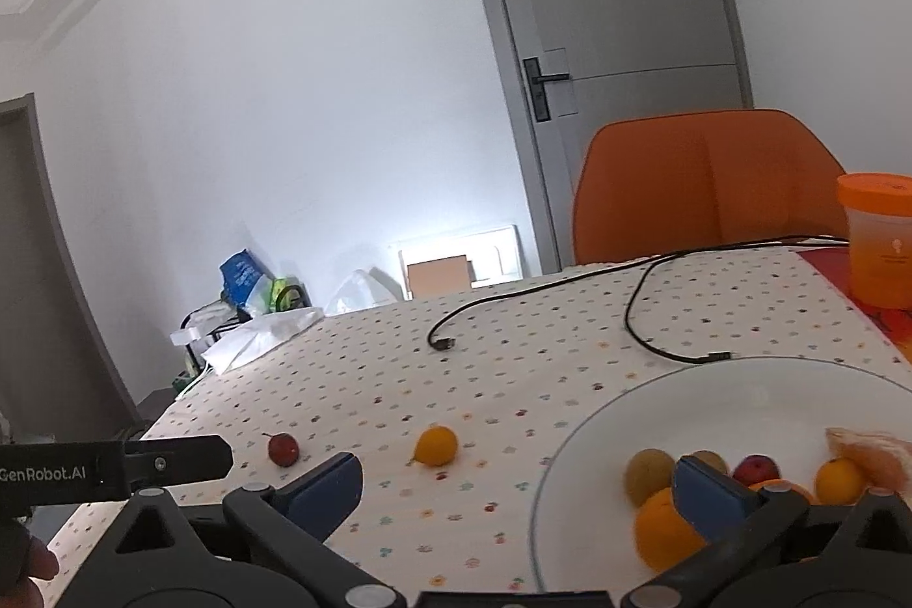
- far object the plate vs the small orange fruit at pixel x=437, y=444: the small orange fruit
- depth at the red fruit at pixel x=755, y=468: 20 centimeters
